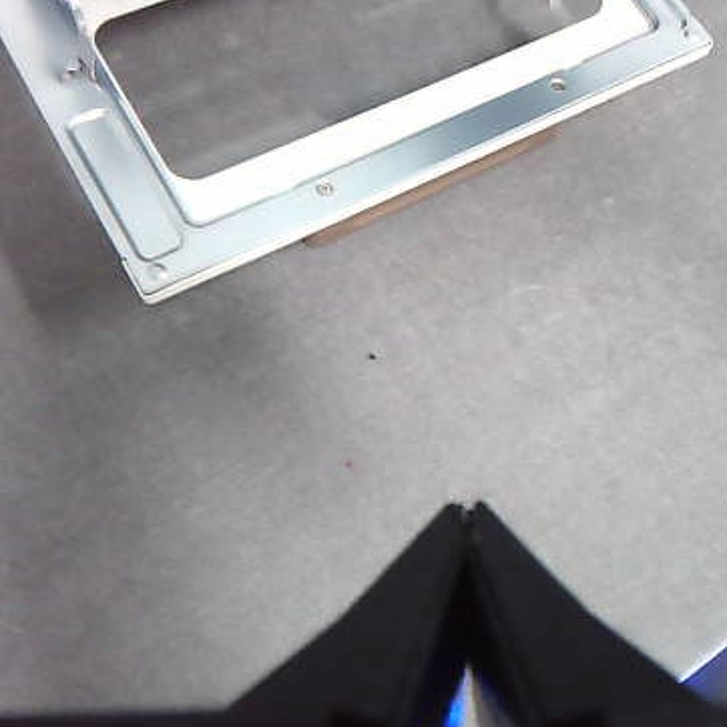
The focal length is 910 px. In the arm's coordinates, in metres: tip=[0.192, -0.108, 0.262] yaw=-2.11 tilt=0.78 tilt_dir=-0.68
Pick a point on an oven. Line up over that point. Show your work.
Oven: at (310, 67)
Spot straight below the gripper: (378, 685)
Gap right in the picture ≈ -0.045 m
Gap up in the picture ≈ 0.285 m
Picture right, in the arm's axes = (cos(yaw), sin(yaw)) = (cos(-2.11), sin(-2.11)) = (-0.513, -0.858)
Picture up, in the arm's axes = (-sin(yaw), cos(yaw)) = (0.858, -0.513)
Move = gap right · picture right + gap up · picture up = -0.045 · (-0.513, -0.858) + 0.285 · (0.858, -0.513) = (0.268, -0.108) m
Target = tip + move = (0.192, -0.108) + (0.268, -0.108) = (0.460, -0.216) m
Distance to move = √(0.268² + (-0.108)²) = 0.289 m
Lined up before moving (within 0.02 m)? 0.289 ≥ 0.02, so no
